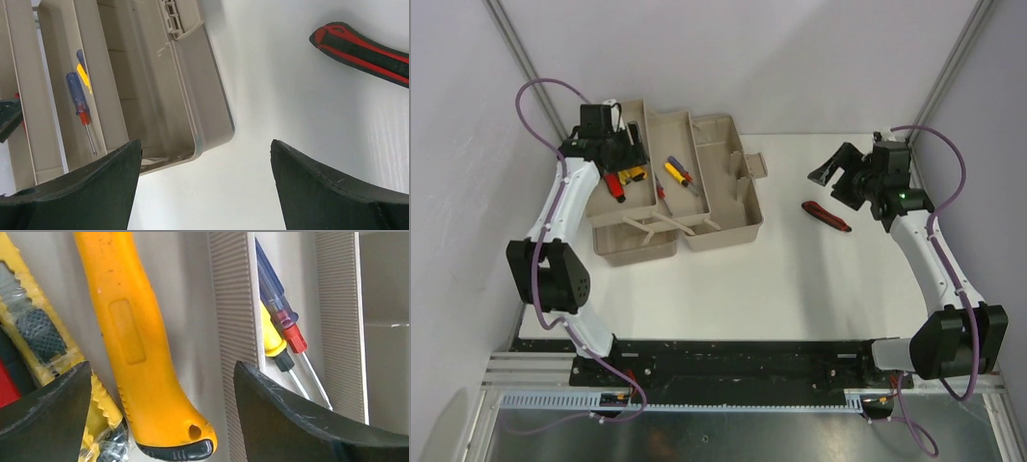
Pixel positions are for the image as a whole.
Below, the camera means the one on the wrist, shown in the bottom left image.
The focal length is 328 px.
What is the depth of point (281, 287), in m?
0.246
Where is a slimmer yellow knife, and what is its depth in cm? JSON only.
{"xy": [22, 311], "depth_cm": 14.5}
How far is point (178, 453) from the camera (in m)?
0.154
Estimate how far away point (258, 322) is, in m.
0.139
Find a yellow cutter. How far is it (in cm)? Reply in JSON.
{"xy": [135, 336], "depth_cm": 15.0}
